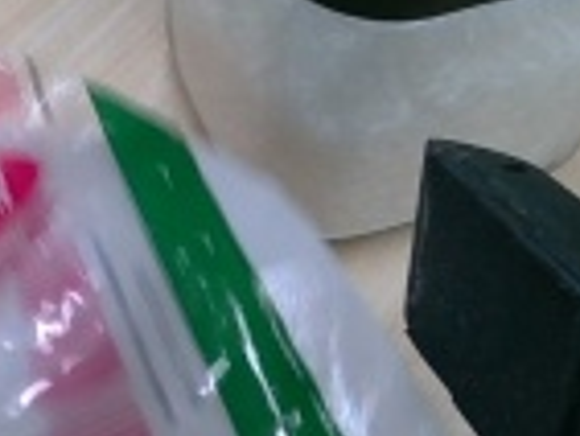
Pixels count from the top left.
which of the surface at [104, 6] and the surface at [281, 285] does the camera see from farther away
Answer:
surface at [104, 6]
If I'm looking through this camera, how far away is the surface at [18, 244] (centimetres)? Digits only.
Answer:
13.9
Depth estimate for the surface at [351, 26], please. Report lengths in centimetres. Digits only.
Answer:
13.2
